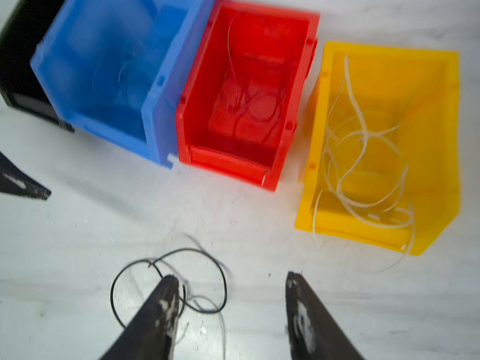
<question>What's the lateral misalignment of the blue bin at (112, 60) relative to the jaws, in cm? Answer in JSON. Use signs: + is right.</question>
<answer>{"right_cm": -16.8}</answer>
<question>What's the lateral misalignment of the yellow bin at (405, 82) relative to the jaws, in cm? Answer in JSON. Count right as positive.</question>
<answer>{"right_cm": 18.7}</answer>
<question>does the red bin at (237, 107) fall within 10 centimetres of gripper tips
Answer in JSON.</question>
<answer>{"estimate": false}</answer>
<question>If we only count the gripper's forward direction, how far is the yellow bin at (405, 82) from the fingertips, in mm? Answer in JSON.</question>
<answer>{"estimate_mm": 194}</answer>
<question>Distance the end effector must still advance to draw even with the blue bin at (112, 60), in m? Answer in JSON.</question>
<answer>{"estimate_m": 0.276}</answer>
